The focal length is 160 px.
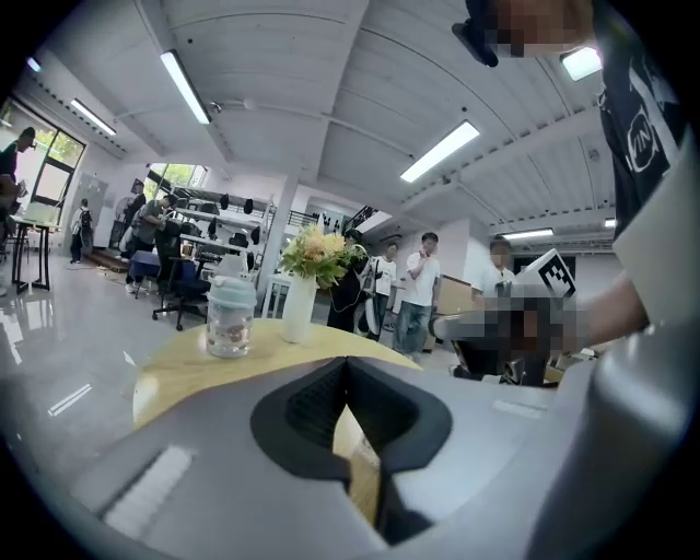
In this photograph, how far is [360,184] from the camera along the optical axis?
3206 mm

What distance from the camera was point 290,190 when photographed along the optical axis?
290.9 centimetres

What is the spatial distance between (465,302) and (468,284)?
12.78 inches

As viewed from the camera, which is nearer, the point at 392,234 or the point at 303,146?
the point at 303,146

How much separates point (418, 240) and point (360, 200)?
2.320 m

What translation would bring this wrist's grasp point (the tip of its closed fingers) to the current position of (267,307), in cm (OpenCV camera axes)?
(-91.5, 30.5, 167.1)

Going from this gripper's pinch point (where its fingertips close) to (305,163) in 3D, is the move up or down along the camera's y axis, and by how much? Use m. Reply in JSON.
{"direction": "up", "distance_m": 2.243}

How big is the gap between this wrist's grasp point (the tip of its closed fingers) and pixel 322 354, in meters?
0.317

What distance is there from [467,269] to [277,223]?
4.025 m

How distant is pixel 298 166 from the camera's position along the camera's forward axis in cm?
290.3

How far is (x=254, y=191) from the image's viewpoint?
18.036ft

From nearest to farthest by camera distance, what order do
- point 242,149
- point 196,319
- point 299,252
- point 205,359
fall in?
point 205,359 < point 299,252 < point 196,319 < point 242,149

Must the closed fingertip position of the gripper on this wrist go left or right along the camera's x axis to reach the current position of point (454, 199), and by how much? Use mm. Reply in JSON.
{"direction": "right", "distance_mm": 2162}

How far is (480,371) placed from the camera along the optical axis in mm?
161

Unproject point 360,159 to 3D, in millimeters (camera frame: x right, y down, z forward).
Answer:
(242, -1988, 2424)

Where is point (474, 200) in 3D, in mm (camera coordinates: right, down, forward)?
(2496, -1489, 2566)

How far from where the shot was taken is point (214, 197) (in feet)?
7.258

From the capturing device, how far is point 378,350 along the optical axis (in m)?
0.488

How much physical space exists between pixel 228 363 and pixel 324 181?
3587 millimetres

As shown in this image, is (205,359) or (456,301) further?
(456,301)

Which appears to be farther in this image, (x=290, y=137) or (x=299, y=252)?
(x=290, y=137)

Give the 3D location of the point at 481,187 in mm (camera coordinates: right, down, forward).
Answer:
(2350, -1550, 2165)

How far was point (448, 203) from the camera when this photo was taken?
298.6 cm

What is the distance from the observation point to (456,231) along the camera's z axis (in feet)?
11.251

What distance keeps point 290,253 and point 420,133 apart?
7.940ft

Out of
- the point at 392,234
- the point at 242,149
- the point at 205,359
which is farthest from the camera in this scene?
the point at 392,234

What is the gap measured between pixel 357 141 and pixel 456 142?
1.430 meters
